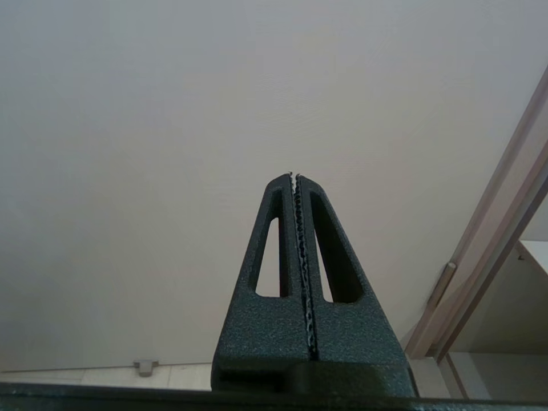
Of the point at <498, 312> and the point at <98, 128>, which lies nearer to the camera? I'd say the point at <98, 128>.
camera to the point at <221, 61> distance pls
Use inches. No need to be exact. It's 17 inches away.
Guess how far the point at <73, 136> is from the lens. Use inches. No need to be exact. Approximately 18 inches.
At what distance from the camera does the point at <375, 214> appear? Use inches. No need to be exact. 23 inches from the camera.
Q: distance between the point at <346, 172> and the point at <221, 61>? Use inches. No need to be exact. roughly 9 inches
